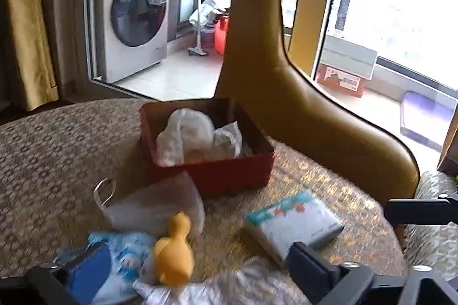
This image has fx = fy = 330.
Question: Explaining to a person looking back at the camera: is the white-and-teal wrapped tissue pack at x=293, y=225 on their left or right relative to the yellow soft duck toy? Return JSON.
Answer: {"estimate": "left"}

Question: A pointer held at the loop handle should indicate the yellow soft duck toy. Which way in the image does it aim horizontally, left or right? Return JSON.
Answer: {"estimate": "right"}

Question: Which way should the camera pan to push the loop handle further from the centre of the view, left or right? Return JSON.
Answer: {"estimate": "right"}

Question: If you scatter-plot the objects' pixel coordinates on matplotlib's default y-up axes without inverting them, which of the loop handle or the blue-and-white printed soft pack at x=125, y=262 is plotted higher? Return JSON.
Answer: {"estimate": "the blue-and-white printed soft pack"}

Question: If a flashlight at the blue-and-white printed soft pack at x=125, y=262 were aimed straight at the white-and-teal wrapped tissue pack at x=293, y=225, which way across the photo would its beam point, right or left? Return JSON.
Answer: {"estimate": "right"}

